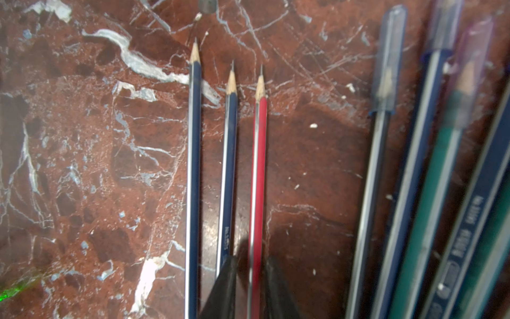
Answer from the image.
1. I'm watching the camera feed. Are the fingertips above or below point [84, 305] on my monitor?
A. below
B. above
B. above
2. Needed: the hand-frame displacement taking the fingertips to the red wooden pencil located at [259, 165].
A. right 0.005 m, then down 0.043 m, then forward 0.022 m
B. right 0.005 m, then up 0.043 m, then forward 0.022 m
B. right 0.005 m, then up 0.043 m, then forward 0.022 m
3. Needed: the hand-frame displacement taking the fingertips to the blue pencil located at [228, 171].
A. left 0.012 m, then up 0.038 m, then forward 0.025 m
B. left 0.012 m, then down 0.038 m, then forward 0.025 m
A. left 0.012 m, then up 0.038 m, then forward 0.025 m
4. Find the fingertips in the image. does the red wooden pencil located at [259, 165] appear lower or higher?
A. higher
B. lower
A. higher
